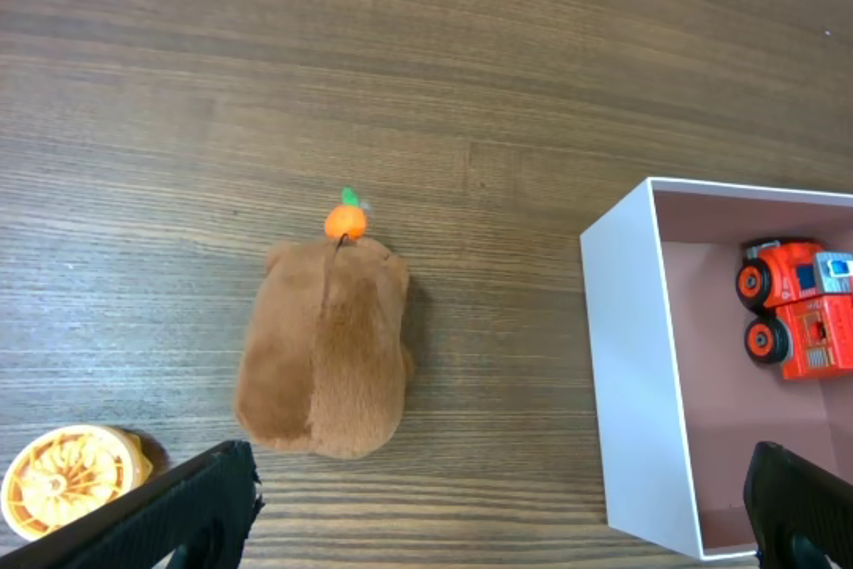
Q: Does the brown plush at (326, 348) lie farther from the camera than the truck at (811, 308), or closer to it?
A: Closer
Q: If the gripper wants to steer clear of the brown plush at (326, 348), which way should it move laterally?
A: Right
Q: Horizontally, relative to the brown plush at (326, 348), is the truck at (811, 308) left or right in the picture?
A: Right
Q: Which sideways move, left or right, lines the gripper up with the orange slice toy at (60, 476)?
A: Left
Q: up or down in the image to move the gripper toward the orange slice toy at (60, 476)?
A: Down
